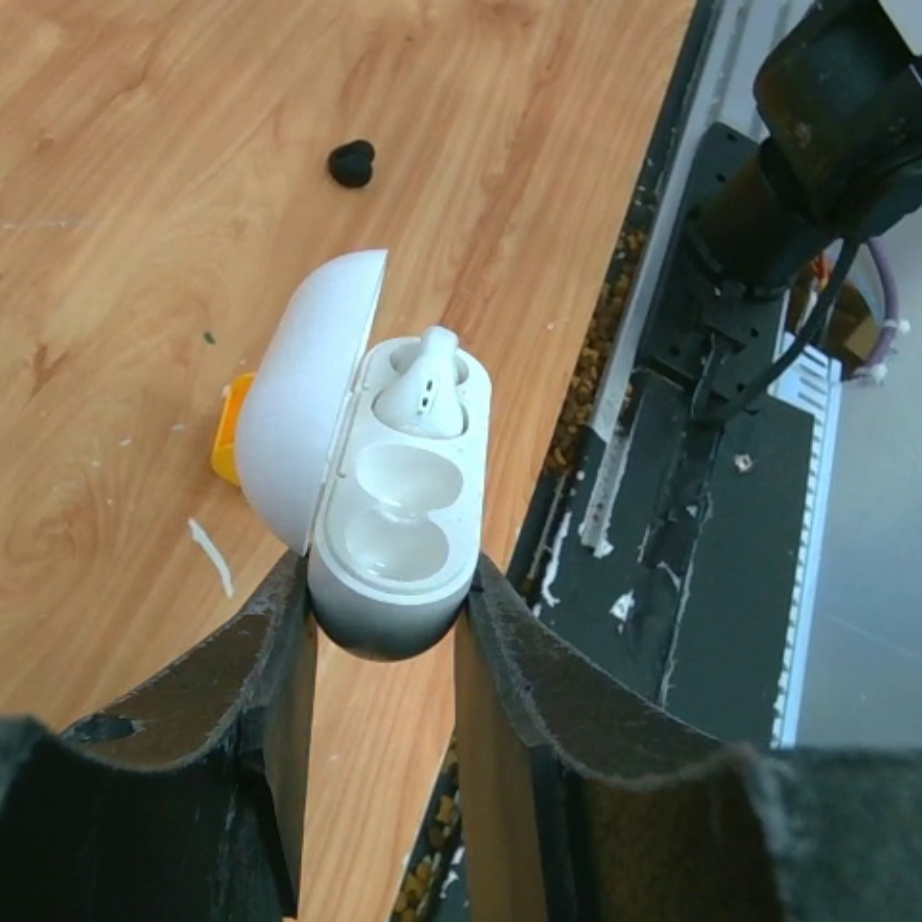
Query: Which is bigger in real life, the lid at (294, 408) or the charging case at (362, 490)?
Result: The charging case.
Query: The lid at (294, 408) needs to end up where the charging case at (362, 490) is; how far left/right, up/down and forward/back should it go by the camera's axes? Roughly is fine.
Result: Right by 1cm, then down by 1cm, then forward by 1cm.
